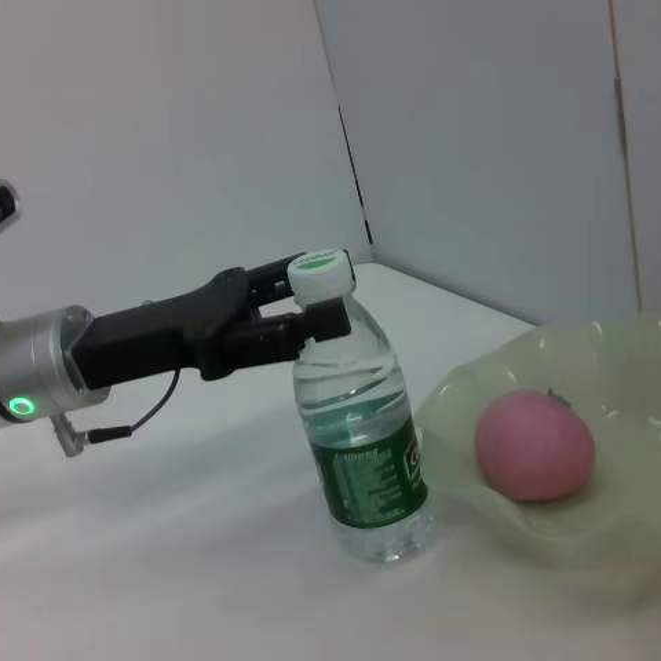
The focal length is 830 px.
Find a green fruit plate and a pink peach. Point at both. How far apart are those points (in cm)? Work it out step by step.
Green fruit plate: at (638, 364), depth: about 52.7 cm
Pink peach: at (534, 445), depth: about 46.1 cm
Offset across the image: about 9.3 cm
Depth offset = 52.7 - 46.1 = 6.6 cm
Straight-line distance = sqrt(offset across the image^2 + depth offset^2) = sqrt(9.3^2 + 6.6^2) = 11.4 cm
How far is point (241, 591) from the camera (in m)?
0.484
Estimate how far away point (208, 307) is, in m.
0.432
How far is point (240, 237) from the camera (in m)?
0.860
